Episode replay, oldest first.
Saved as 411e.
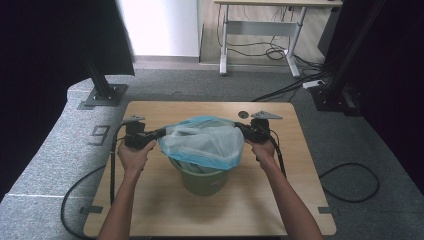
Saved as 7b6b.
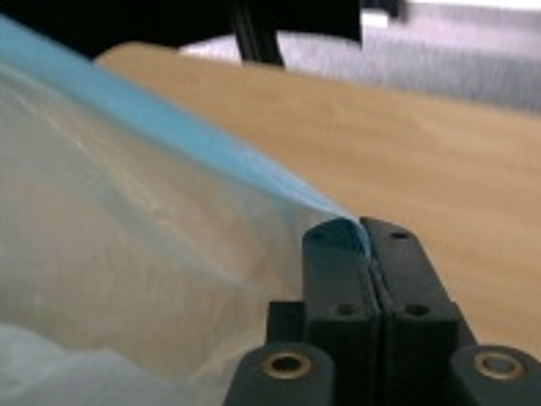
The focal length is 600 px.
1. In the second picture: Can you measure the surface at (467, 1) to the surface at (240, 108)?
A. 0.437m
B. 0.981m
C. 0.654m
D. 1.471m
D.
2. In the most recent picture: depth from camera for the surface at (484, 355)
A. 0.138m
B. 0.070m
B.
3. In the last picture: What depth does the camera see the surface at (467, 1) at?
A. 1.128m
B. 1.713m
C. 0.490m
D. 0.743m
B.
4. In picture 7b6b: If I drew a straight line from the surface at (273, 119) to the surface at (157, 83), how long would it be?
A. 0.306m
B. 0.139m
B.
